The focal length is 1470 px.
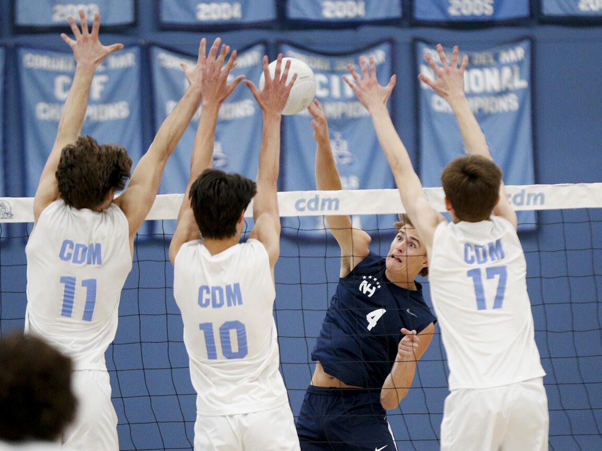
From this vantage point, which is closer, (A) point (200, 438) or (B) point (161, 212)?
(A) point (200, 438)

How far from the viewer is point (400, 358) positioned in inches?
332

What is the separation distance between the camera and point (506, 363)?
6215 millimetres

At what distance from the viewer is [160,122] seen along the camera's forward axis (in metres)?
15.6

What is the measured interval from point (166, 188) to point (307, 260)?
66.7 inches

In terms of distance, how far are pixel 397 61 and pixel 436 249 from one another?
942 centimetres

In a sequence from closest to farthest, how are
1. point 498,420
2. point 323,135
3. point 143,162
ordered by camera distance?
point 498,420 < point 143,162 < point 323,135

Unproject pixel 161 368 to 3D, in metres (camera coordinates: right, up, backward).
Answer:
(-1.34, -1.39, -14.17)

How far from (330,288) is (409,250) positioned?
6.76 m

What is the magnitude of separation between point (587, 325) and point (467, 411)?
9256 millimetres

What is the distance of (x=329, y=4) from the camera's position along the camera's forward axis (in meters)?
15.7

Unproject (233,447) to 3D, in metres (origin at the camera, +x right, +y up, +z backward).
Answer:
(-0.29, -0.95, -6.26)

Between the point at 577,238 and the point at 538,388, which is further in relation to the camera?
the point at 577,238

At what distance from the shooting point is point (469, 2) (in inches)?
621

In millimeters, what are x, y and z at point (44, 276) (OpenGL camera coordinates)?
(-1202, -238, -6867)

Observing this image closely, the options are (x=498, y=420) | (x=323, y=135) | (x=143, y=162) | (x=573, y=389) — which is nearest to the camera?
(x=498, y=420)

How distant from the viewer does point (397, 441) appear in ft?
47.0

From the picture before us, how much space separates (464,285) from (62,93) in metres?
10.1

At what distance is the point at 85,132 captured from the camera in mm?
15578

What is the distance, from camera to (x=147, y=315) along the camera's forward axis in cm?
1462

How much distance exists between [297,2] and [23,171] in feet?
11.3

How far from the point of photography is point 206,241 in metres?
6.59

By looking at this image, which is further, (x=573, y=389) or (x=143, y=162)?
(x=573, y=389)
